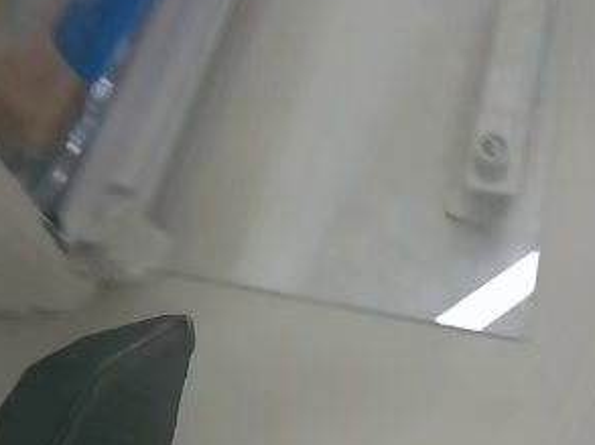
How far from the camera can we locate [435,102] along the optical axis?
31.1 centimetres

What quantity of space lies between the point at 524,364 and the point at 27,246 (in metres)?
0.156

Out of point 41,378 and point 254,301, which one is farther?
point 254,301

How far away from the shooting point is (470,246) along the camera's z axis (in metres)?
0.277

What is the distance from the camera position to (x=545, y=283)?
265mm

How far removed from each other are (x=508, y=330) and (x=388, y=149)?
85mm

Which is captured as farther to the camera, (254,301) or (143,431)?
(254,301)

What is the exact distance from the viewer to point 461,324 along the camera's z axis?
26.4 cm

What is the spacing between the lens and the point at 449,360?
0.849 feet

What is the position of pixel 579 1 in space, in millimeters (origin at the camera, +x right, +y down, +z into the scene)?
(116, -92, 326)

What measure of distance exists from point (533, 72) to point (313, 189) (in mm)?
98

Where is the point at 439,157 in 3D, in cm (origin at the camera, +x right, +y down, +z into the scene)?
(5.3, -2.4, 29.8)

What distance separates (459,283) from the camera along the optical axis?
27.1cm

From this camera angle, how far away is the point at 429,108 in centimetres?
31.0

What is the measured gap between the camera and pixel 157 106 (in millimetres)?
285

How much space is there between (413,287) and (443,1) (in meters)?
0.133

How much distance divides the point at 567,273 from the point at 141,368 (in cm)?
20.9

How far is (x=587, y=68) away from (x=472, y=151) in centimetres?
6.0

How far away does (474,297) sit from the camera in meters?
0.268

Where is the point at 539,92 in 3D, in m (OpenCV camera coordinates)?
(0.093, -0.050, 0.305)
